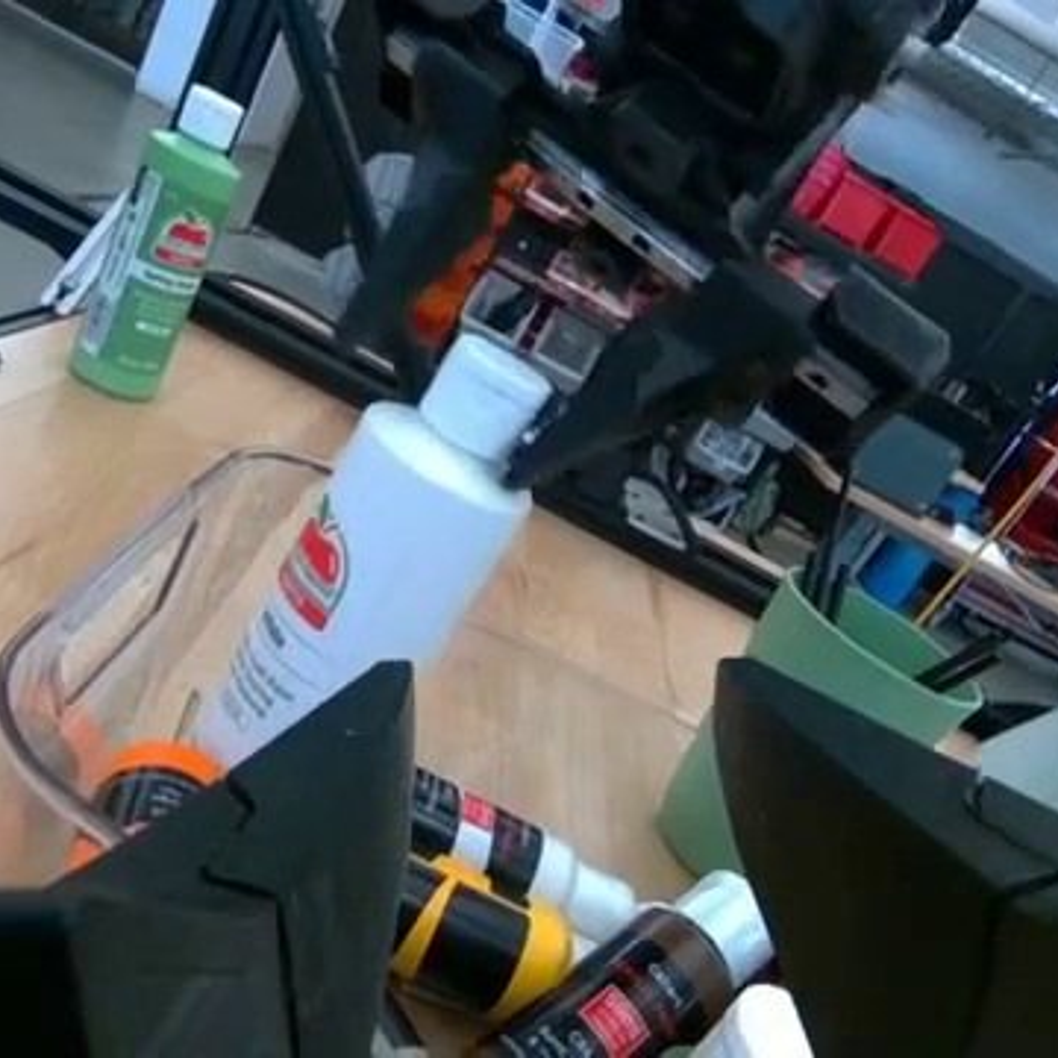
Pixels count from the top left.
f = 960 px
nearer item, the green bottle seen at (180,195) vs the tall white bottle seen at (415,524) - the tall white bottle
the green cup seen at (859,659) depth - 34.1 cm
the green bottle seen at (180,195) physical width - 4.5 cm
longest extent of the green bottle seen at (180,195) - 16.1 cm
